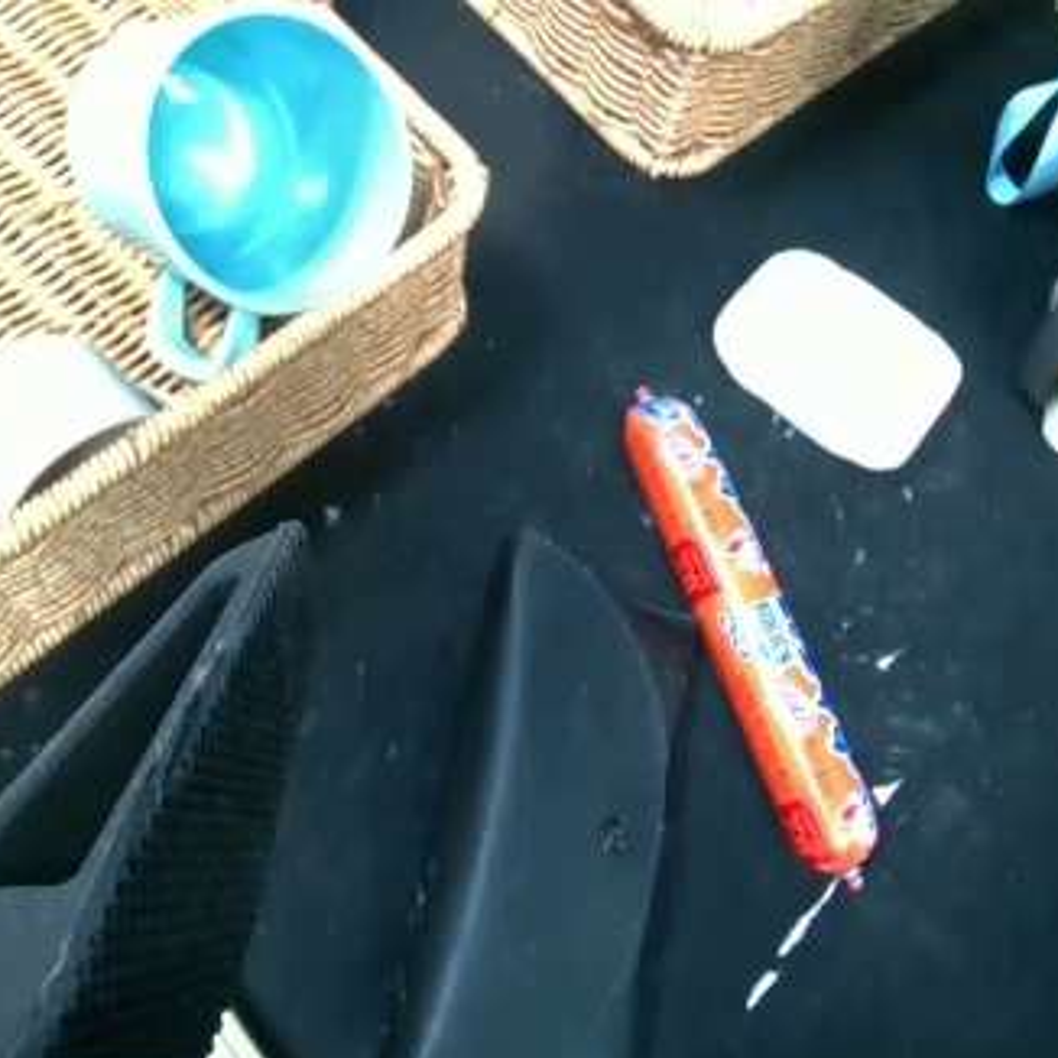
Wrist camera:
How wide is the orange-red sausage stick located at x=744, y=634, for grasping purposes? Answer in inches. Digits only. 1.1
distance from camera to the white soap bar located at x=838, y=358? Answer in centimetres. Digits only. 39.4
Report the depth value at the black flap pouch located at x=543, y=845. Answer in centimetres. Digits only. 28.0
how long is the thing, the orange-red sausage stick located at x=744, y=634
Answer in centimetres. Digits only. 17.1
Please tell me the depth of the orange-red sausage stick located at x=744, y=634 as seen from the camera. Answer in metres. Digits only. 0.327
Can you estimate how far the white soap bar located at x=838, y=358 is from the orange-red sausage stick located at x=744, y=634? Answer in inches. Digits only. 5.0
